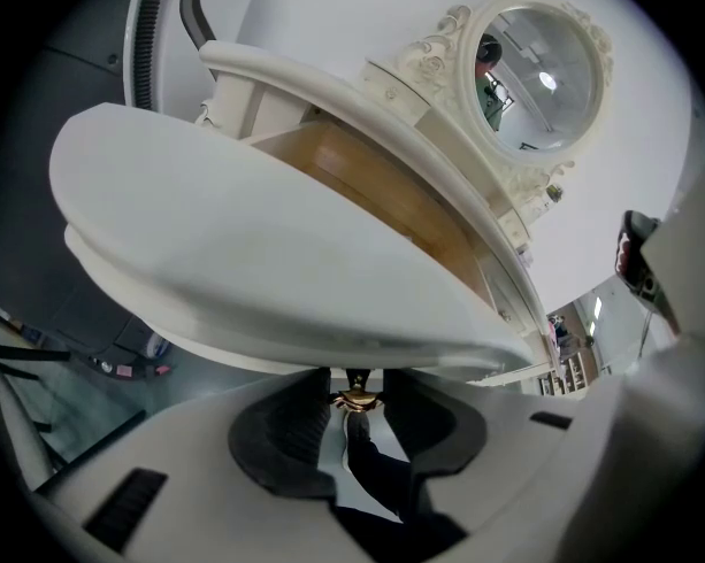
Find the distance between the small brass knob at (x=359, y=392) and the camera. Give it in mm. Somewhere near 86mm.
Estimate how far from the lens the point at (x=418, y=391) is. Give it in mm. I'd estimate 63mm.
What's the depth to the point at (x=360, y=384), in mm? 89mm, roughly.
